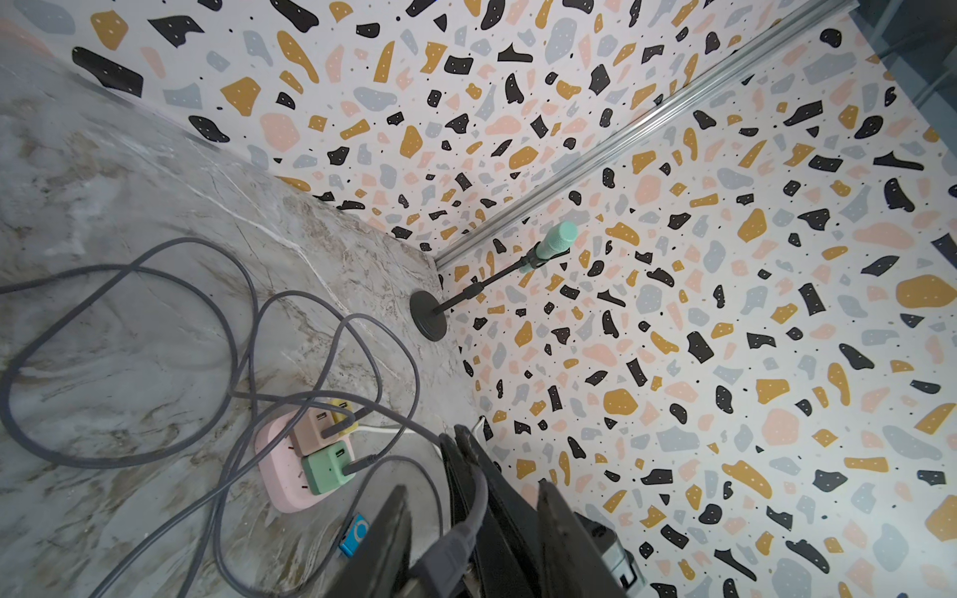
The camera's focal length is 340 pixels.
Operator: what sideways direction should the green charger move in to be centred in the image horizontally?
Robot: right
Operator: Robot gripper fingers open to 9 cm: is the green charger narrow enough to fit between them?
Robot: yes
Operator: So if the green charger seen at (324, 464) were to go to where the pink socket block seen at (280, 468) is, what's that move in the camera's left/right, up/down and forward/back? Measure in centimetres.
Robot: left 4.4 cm; down 0.3 cm; back 0.1 cm
